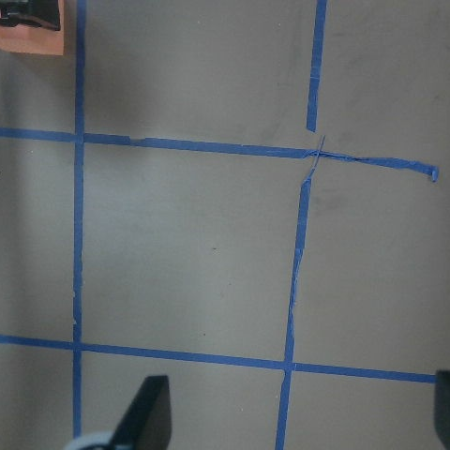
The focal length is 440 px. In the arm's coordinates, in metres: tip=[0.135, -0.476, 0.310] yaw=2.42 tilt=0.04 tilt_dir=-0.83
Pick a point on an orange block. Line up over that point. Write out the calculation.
Orange block: at (18, 39)
Spot straight below the gripper: (291, 251)
Offset right in the image ≈ -0.247 m
Offset up in the image ≈ 0.210 m
Image right, in the arm's axes = (cos(yaw), sin(yaw)) = (cos(2.42), sin(2.42)) = (-0.751, 0.661)
Image up, in the arm's axes = (-sin(yaw), cos(yaw)) = (-0.661, -0.751)
Move = offset right × image right + offset up × image up = -0.247 × (-0.751, 0.661) + 0.210 × (-0.661, -0.751) = (0.047, -0.321) m
Goal = tip + move = (0.135, -0.476) + (0.047, -0.321) = (0.182, -0.797) m
Distance to move = √(0.047² + (-0.321)²) = 0.324 m
Lined up before the move (within 0.02 m)? 0.324 ≥ 0.02, so no
